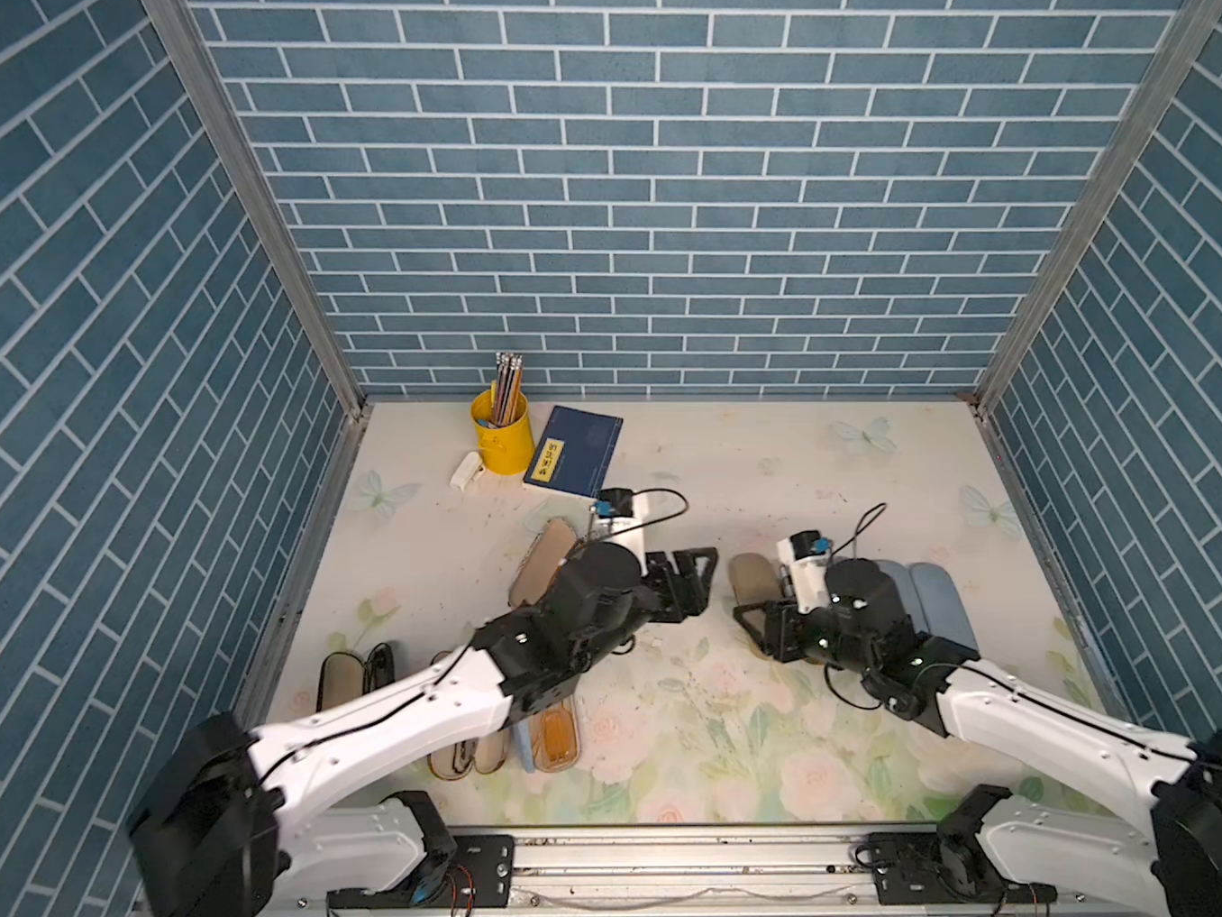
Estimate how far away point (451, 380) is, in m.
1.23
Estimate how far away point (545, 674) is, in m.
0.56
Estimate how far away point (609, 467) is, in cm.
112.7
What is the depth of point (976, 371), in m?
1.23
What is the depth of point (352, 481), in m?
1.11
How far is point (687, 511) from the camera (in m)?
0.60
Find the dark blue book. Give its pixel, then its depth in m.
(573, 453), 1.135 m
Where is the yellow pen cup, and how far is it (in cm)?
(505, 451), 106.4 cm
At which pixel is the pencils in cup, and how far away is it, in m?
(508, 365), 1.043 m
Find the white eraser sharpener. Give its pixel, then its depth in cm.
(469, 472), 108.8 cm
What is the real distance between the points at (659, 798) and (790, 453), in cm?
59.3
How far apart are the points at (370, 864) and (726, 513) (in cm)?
67.9
